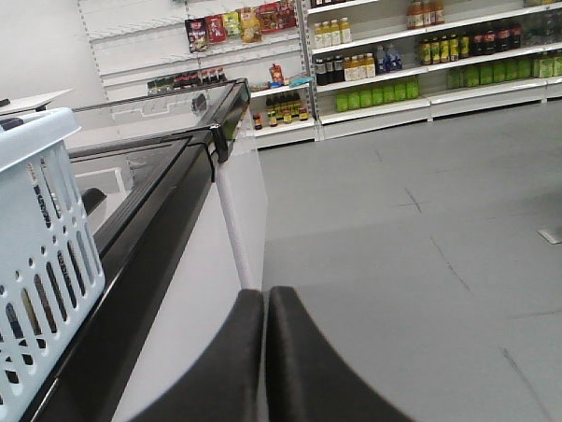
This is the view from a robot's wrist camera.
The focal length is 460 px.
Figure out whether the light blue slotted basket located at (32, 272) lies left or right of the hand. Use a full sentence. With the gripper as reference, the light blue slotted basket located at (32, 272) sits to the left.
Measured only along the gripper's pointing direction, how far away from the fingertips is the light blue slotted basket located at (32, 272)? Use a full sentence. Looking down the gripper's axis, the fingertips are behind the light blue slotted basket located at (32, 272) by 14.4cm.
